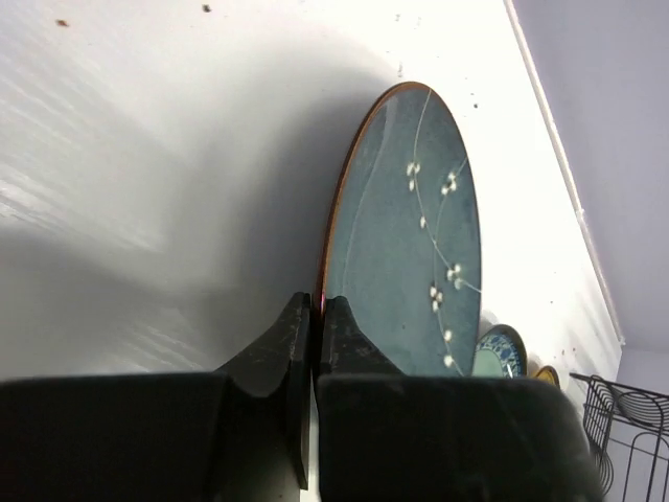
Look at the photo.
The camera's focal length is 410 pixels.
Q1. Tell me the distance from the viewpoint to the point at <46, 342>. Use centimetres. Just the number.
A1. 12.2

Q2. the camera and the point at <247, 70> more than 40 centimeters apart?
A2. Nope.

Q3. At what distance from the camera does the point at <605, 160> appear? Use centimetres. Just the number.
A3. 46.9

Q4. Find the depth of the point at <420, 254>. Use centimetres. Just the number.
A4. 24.3

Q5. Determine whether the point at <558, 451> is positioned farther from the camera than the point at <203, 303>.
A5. Nope.

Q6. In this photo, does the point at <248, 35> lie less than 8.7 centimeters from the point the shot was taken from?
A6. Nope.

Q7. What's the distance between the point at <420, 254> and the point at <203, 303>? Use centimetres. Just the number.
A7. 13.3

